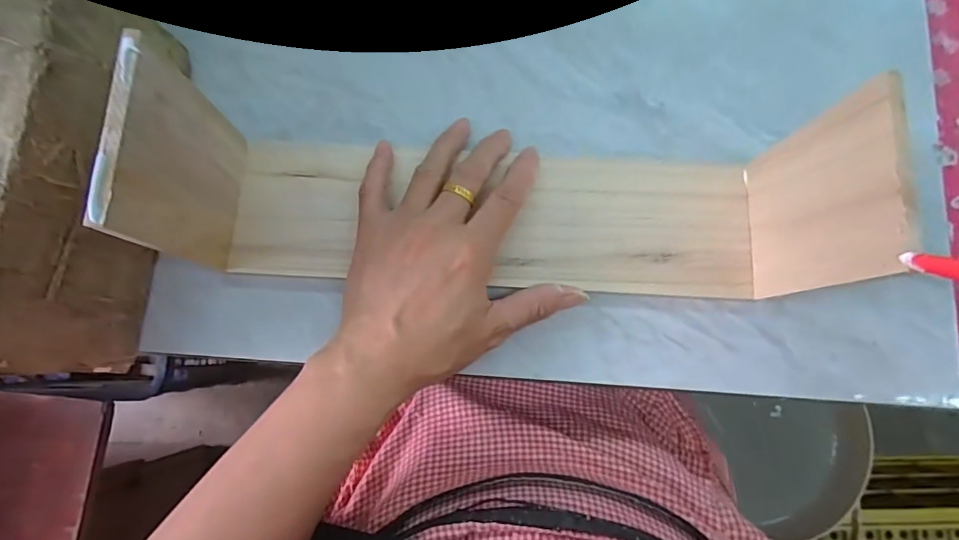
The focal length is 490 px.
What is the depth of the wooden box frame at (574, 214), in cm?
26.3
